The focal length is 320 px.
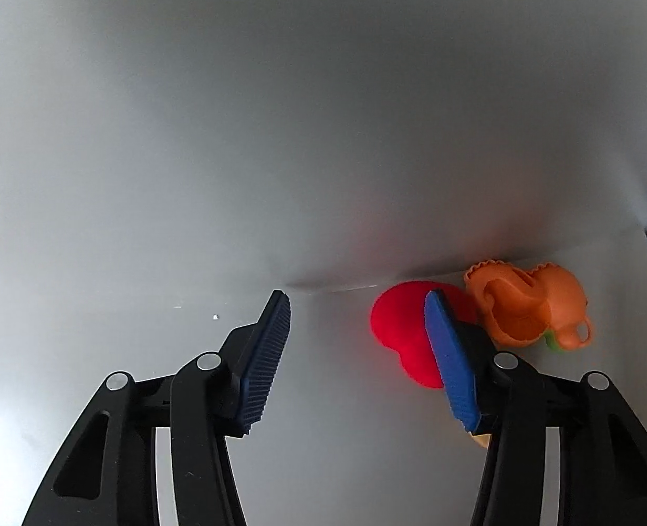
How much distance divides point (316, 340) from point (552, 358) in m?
0.133

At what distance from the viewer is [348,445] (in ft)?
0.400

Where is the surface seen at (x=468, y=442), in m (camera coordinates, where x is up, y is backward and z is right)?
(-0.088, -0.126, 0.065)

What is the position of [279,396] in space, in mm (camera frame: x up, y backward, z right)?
(-56, -127, -19)

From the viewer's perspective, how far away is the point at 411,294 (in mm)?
132

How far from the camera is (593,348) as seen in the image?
0.150 metres

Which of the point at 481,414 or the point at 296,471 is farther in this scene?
the point at 296,471

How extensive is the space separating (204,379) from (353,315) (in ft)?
0.273

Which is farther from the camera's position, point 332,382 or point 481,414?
point 332,382

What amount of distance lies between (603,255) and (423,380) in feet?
0.631

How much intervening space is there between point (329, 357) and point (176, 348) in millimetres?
68

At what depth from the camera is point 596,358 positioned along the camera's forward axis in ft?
0.484

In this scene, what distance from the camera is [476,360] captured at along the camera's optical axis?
0.078m

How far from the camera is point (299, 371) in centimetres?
13.2

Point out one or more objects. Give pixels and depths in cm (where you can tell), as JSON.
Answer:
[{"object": "orange toy", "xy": [531, 307], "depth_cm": 12.9}, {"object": "white tabletop", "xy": [95, 312]}, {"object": "wall", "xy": [357, 76]}, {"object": "red toy", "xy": [399, 328], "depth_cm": 12.2}]

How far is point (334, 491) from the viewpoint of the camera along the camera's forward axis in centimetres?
11.3

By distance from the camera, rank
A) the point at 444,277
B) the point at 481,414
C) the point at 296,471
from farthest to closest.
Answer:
the point at 444,277 → the point at 296,471 → the point at 481,414

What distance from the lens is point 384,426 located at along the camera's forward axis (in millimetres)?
127
